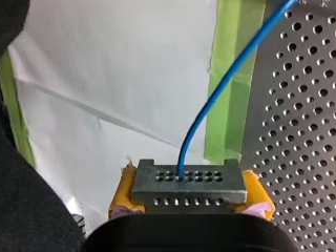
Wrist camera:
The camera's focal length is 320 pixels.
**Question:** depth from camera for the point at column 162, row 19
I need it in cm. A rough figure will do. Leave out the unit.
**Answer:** 38

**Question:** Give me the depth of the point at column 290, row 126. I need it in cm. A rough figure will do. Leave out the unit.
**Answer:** 35

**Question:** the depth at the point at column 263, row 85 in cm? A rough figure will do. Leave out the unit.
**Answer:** 35

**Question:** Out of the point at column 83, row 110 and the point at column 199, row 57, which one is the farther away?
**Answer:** point at column 83, row 110

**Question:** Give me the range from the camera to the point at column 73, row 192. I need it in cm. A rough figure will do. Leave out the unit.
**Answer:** 67

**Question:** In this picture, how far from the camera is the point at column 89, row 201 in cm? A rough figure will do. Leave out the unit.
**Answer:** 65

